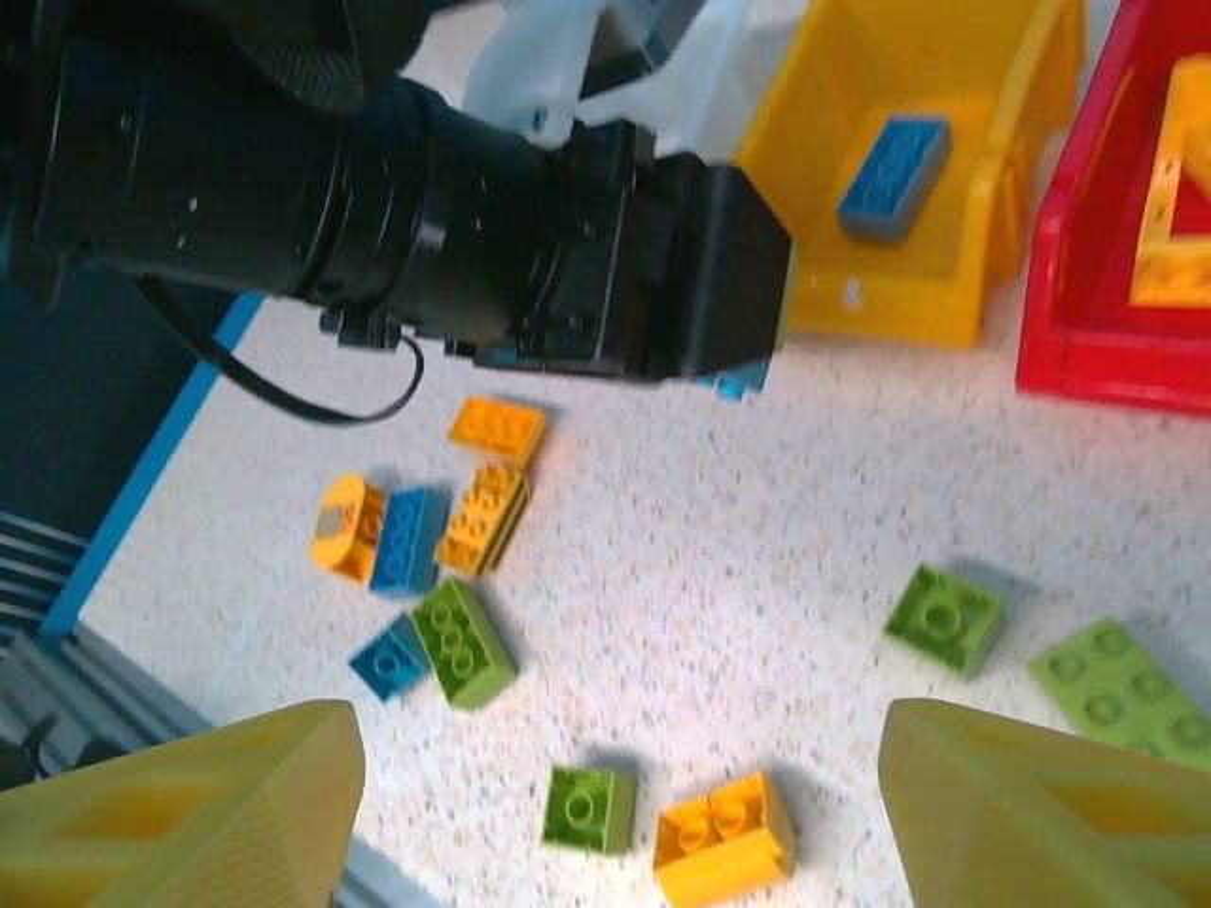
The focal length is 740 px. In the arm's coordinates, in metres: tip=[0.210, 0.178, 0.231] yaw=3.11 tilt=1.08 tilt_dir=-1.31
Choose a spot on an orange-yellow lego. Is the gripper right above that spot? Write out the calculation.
Orange-yellow lego: at (725, 842)
Going straight down, the gripper lands at: (925, 841)
Offset right in the image: about -0.068 m
Offset up in the image: about 0.001 m
Image right, in the arm's axes = (cos(yaw), sin(yaw)) = (cos(3.11), sin(3.11)) = (-1.000, 0.032)
Image up, in the arm's axes = (-sin(yaw), cos(yaw)) = (-0.032, -1.000)
Move = offset right * image right + offset up * image up = -0.068 * (-1.000, 0.032) + 0.001 * (-0.032, -1.000) = (0.068, -0.003) m
Target = tip + move = (0.210, 0.178) + (0.068, -0.003) = (0.278, 0.175) m
Length of the move = sqrt(0.068^2 + (-0.003)^2) = 0.068 m
Lined up (within 0.02 m)? 0.068 >= 0.02, so no
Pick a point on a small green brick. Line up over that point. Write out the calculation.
Small green brick: at (948, 619)
Going straight down, the gripper lands at: (925, 841)
Offset right in the image: about 0.027 m
Offset up in the image: about 0.070 m
Image right, in the arm's axes = (cos(yaw), sin(yaw)) = (cos(3.11), sin(3.11)) = (-1.000, 0.032)
Image up, in the arm's axes = (-sin(yaw), cos(yaw)) = (-0.032, -1.000)
Move = offset right * image right + offset up * image up = 0.027 * (-1.000, 0.032) + 0.070 * (-0.032, -1.000) = (-0.029, -0.069) m
Target = tip + move = (0.210, 0.178) + (-0.029, -0.069) = (0.181, 0.109) m
Length of the move = sqrt((-0.029)^2 + (-0.069)^2) = 0.075 m
Lined up before the move (within 0.02 m)? 0.075 >= 0.02, so no
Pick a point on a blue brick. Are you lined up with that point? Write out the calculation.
Blue brick: at (890, 190)
Going straight down, the gripper lands at: (925, 841)
Offset right in the image: about 0.050 m (measured in the arm's xy plane; from this camera angle, the point appears left of the landing spot)
Offset up in the image: about 0.282 m
Image right, in the arm's axes = (cos(yaw), sin(yaw)) = (cos(3.11), sin(3.11)) = (-1.000, 0.032)
Image up, in the arm's axes = (-sin(yaw), cos(yaw)) = (-0.032, -1.000)
Move = offset right * image right + offset up * image up = 0.050 * (-1.000, 0.032) + 0.282 * (-0.032, -1.000) = (-0.059, -0.280) m
Target = tip + move = (0.210, 0.178) + (-0.059, -0.280) = (0.151, -0.102) m
Length of the move = sqrt((-0.059)^2 + (-0.280)^2) = 0.286 m
Lined up (within 0.02 m)? 0.286 >= 0.02, so no
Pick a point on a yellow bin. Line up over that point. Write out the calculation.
Yellow bin: at (990, 65)
Going straight down, the gripper lands at: (925, 841)
Offset right in the image: about 0.111 m
Offset up in the image: about 0.342 m
Image right, in the arm's axes = (cos(yaw), sin(yaw)) = (cos(3.11), sin(3.11)) = (-1.000, 0.032)
Image up, in the arm's axes = (-sin(yaw), cos(yaw)) = (-0.032, -1.000)
Move = offset right * image right + offset up * image up = 0.111 * (-1.000, 0.032) + 0.342 * (-0.032, -1.000) = (-0.122, -0.338) m
Target = tip + move = (0.210, 0.178) + (-0.122, -0.338) = (0.088, -0.160) m
Length of the move = sqrt((-0.122)^2 + (-0.338)^2) = 0.359 m
Lined up before the move (within 0.02 m)? 0.359 >= 0.02, so no
